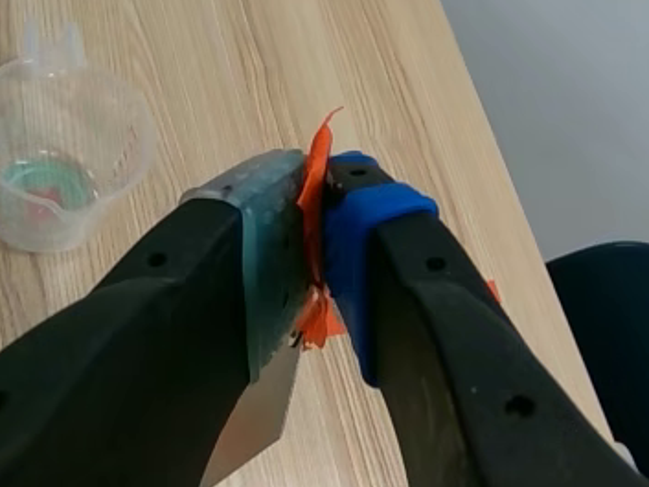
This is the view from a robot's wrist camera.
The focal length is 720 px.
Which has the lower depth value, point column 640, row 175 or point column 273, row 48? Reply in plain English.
point column 273, row 48
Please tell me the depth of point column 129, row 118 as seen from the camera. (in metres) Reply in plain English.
Close to 0.424 m.
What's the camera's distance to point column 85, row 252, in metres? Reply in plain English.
Somewhere near 0.460 m.
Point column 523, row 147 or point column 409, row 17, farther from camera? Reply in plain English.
Point column 523, row 147, I'd say.
